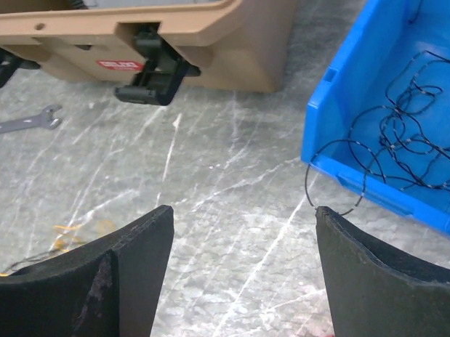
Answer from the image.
**Question:** how far is the hand from the tan toolbox at column 222, row 36 at the finger tips
(Unit: metres) Answer in JSON.
**Answer:** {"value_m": 0.168}

**Question:** does the blue bin at column 447, row 27 fall within 0.4 metres of gripper tips
Answer in JSON.
**Answer:** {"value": true}

